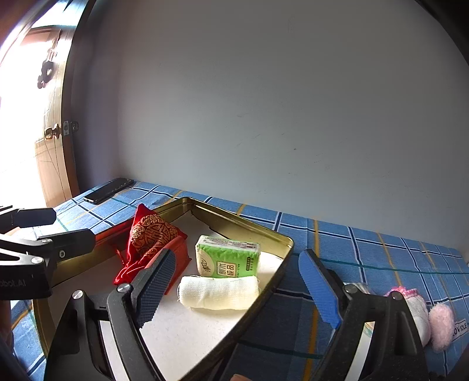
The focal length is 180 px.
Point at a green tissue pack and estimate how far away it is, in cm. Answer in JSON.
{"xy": [220, 257], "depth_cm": 18.0}
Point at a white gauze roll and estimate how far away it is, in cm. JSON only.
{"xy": [196, 291], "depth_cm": 15.3}
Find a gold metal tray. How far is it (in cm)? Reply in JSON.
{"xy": [227, 224], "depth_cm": 26.6}
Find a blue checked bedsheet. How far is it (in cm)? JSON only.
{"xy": [285, 341], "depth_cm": 13.2}
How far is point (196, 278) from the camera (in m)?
0.17
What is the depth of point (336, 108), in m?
0.26
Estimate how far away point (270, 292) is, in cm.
17.0
